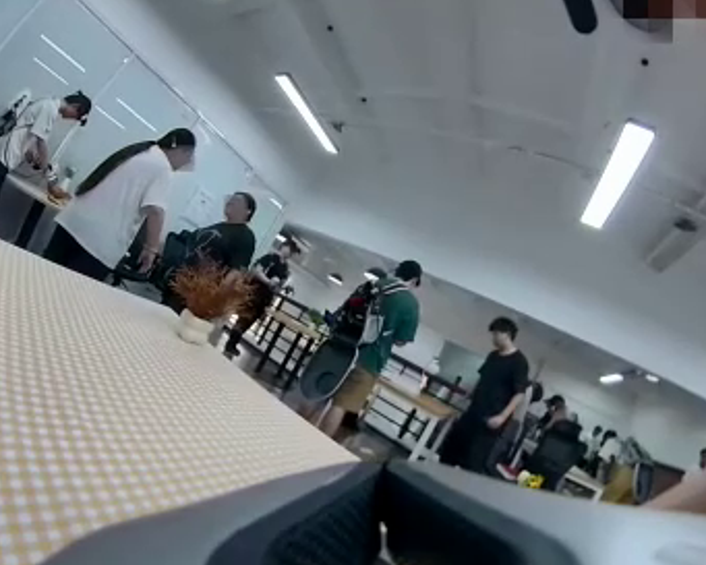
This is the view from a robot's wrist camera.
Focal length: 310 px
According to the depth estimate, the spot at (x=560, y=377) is 4.6 metres from the camera.
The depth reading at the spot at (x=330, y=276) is 6.3 metres.
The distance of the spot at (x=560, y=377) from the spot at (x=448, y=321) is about 2.2 metres.
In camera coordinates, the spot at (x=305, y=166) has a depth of 5.0 metres.
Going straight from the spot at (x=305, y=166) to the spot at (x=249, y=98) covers 1.5 metres.
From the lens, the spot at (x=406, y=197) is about 4.5 metres away.
